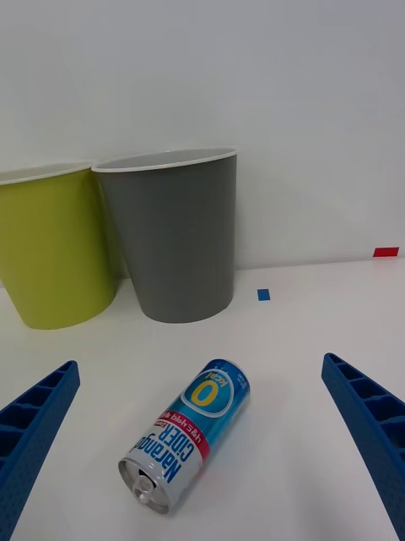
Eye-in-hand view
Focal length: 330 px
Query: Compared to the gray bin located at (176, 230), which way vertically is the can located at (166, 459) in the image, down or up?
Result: down
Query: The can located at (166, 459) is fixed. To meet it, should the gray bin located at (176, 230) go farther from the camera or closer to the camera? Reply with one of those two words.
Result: closer
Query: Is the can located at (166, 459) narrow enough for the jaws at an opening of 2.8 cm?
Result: no
